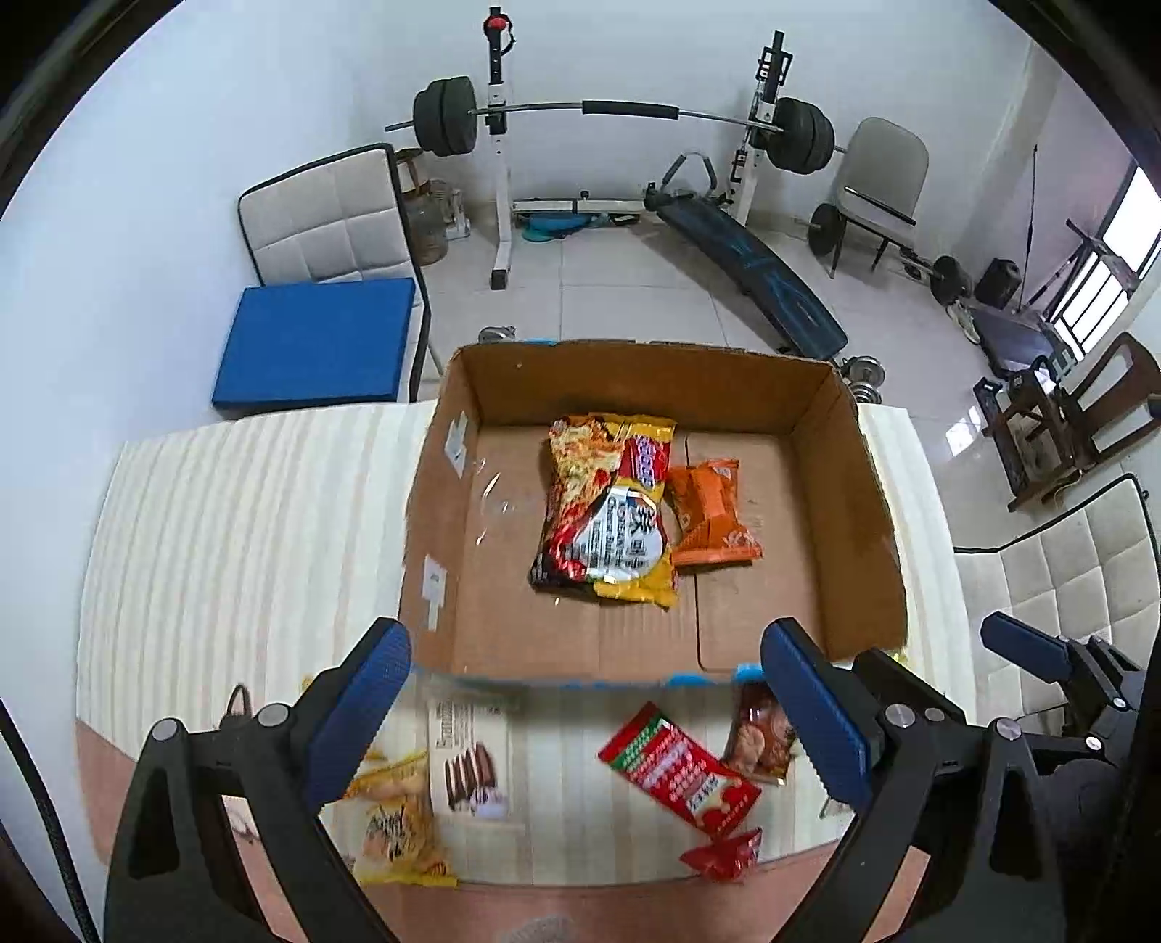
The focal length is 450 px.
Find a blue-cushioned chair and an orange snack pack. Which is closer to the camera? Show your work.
Blue-cushioned chair: at (320, 342), depth ≈ 75.9 cm
Orange snack pack: at (708, 516), depth ≈ 33.7 cm
Comparison: 33.7 < 75.9
Closer: orange snack pack
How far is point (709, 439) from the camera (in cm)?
41.4
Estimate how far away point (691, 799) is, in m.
0.28
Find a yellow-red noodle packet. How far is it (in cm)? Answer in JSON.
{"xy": [610, 523], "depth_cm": 33.9}
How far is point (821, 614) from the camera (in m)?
0.34
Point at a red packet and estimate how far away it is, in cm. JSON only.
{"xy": [679, 769], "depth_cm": 29.4}
